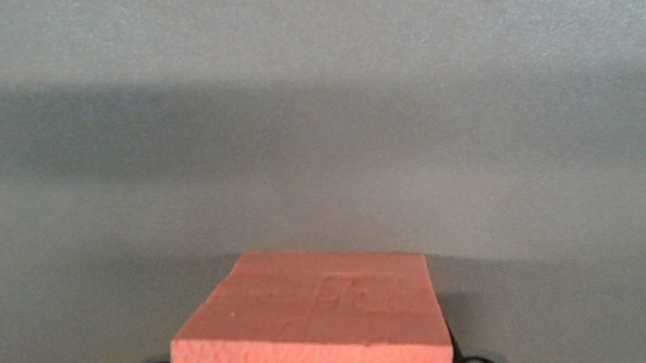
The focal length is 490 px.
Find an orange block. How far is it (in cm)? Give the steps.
Position in the image: (313, 345)
Edge pixels: (172, 346), (451, 346)
Apparent span = 451 - 172 = 279 px
True span ≈ 5.9 cm
Distance = focal length × true span / apparent span = 490 × 5.9 / 279 = 10.4 cm
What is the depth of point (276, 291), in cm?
12.6
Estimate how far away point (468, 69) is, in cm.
14.9
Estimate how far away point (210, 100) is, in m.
0.152
